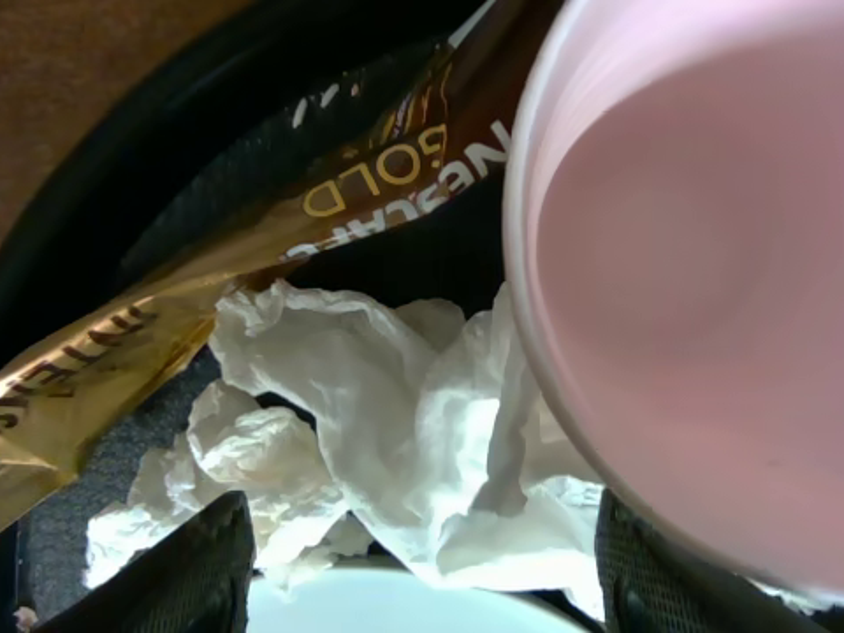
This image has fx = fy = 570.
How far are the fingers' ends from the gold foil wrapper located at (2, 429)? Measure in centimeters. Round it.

9 cm

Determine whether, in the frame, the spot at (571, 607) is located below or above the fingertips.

below

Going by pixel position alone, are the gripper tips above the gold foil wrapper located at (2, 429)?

nope

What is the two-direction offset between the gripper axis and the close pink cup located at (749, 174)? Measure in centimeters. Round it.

right: 7 cm / up: 5 cm

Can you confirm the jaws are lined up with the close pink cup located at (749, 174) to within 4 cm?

nope

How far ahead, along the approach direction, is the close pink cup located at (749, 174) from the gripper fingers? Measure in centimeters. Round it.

5 cm

